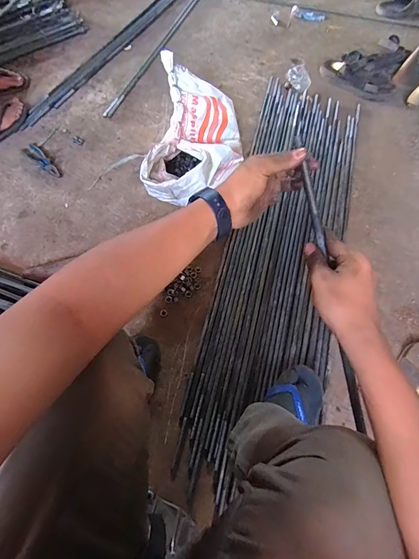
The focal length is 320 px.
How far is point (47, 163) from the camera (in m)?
0.983
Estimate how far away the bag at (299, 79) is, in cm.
117.3
